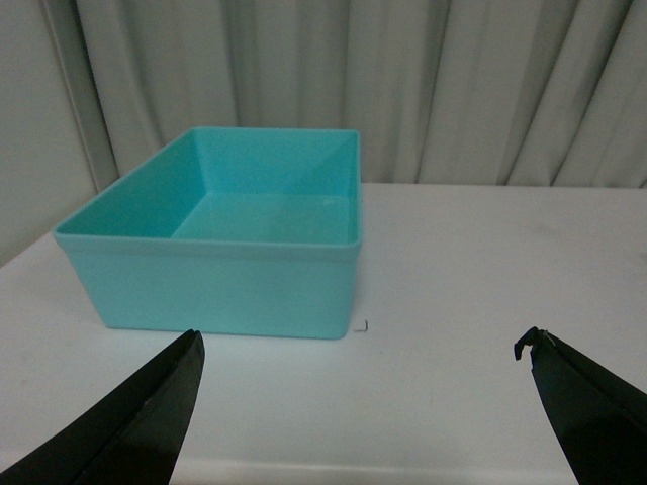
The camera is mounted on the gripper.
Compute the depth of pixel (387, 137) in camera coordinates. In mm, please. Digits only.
617
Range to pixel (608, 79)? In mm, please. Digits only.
551
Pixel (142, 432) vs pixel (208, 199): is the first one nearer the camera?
yes
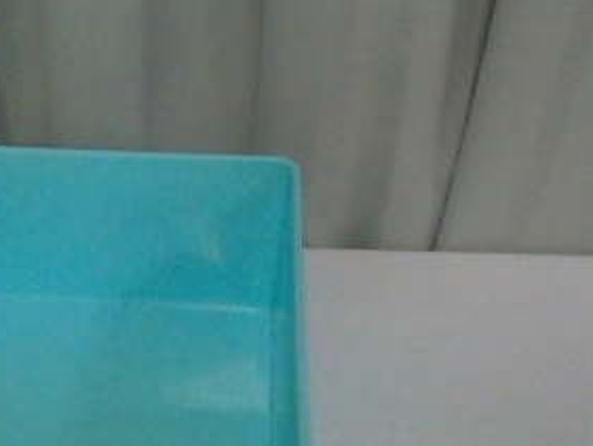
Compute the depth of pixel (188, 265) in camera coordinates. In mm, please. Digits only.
490
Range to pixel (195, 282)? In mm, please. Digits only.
497
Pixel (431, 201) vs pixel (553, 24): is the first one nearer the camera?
no
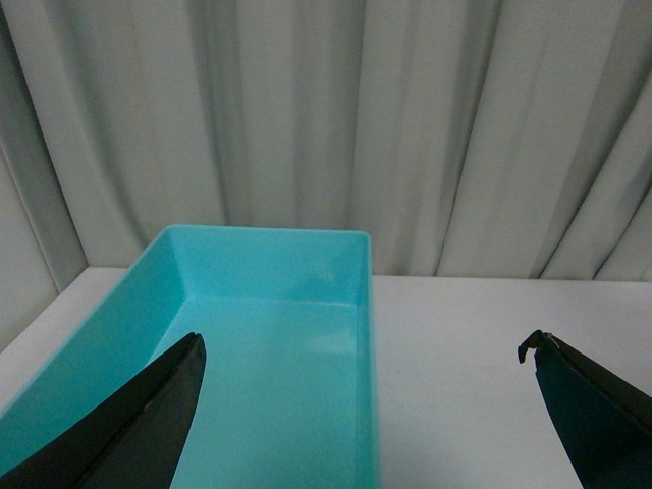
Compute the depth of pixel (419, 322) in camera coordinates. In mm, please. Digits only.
486
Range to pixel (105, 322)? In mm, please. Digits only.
353
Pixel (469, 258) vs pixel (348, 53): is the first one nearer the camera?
no
